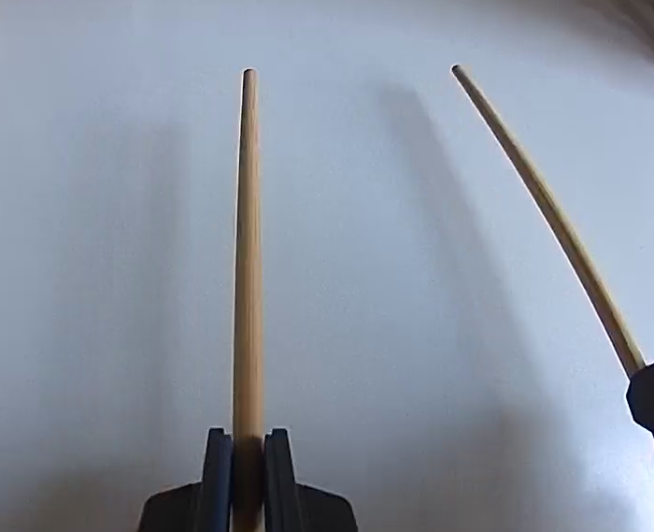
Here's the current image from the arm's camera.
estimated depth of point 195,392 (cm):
15.7
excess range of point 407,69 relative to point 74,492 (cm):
10.3
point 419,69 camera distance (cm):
24.1
